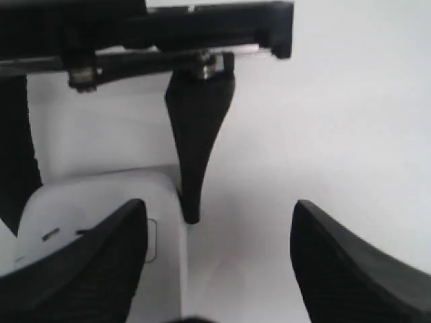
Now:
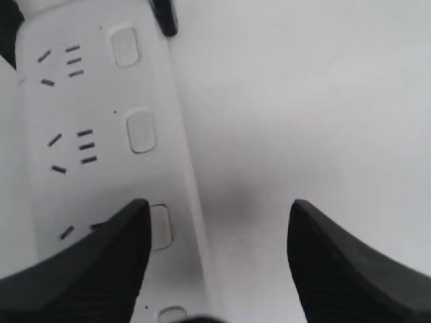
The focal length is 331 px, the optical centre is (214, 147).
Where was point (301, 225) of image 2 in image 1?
on the gripper
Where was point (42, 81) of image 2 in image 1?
hidden
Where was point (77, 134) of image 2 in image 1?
out of view
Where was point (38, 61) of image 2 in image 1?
[44, 238]
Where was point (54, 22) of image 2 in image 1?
[73, 194]
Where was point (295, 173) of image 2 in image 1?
out of view
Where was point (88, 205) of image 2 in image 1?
out of view
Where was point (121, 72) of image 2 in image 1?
hidden
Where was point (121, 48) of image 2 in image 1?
hidden
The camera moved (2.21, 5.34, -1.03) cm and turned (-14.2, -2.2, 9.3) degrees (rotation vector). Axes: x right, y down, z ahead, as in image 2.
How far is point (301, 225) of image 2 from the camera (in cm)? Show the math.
In image 1: it moves with the camera, so can't triangulate
Depth: about 10.6 cm
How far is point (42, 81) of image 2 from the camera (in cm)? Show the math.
In image 1: hidden, so can't triangulate
Depth: about 15.7 cm
